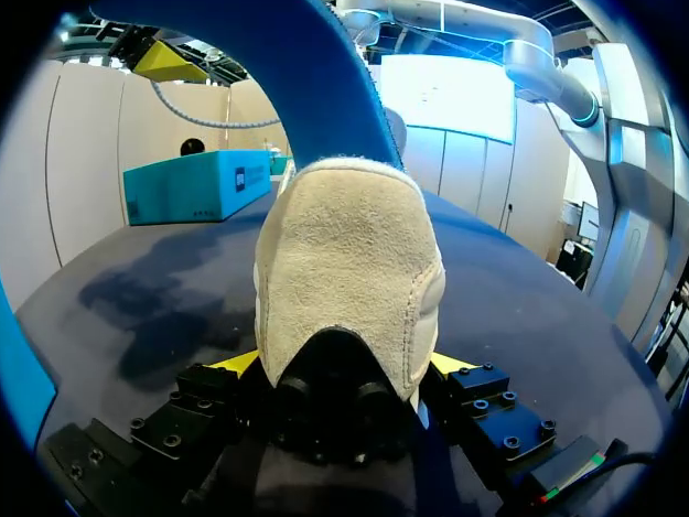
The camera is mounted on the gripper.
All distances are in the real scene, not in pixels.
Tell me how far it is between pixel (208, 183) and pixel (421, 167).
81 inches

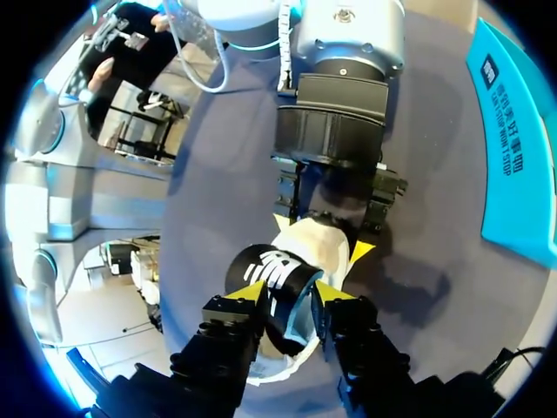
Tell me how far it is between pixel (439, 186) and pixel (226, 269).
14 inches

